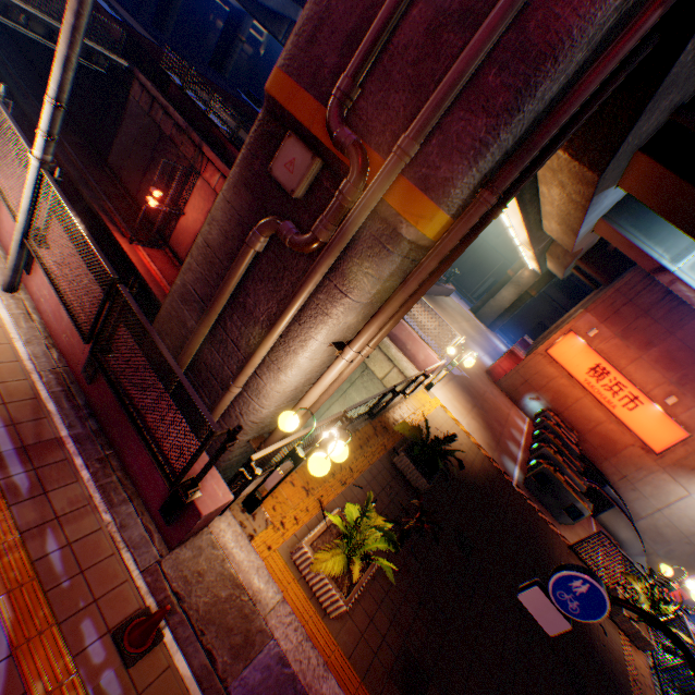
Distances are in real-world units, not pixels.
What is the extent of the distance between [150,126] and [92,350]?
21.9m

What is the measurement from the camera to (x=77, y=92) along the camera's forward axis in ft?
78.1

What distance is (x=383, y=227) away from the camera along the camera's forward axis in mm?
4195

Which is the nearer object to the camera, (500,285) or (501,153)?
(501,153)

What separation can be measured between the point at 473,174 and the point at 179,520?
17.4ft

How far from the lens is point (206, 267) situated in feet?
19.1

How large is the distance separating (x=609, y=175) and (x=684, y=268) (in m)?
6.22

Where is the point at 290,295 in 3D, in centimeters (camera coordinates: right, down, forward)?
(-82, -74, 499)

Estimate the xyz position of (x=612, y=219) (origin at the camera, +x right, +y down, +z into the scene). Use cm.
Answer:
(805, -389, 1059)

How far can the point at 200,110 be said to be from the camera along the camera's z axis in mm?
18633

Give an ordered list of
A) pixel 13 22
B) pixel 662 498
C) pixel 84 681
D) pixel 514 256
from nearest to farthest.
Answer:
pixel 84 681 < pixel 662 498 < pixel 13 22 < pixel 514 256

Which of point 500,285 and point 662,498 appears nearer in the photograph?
point 662,498

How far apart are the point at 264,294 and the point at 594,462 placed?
20.0m

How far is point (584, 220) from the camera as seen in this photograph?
8.67m

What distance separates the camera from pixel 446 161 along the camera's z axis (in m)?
3.73

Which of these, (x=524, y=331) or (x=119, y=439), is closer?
(x=119, y=439)

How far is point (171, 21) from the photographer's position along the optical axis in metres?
50.7

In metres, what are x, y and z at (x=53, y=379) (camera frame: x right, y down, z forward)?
(-4.30, 0.47, 5.10)

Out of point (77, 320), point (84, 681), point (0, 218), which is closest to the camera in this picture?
point (84, 681)

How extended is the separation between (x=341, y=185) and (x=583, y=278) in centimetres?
2683

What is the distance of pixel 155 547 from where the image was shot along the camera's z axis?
440 centimetres

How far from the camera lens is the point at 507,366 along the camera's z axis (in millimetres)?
19708

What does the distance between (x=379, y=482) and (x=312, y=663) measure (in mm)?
3687
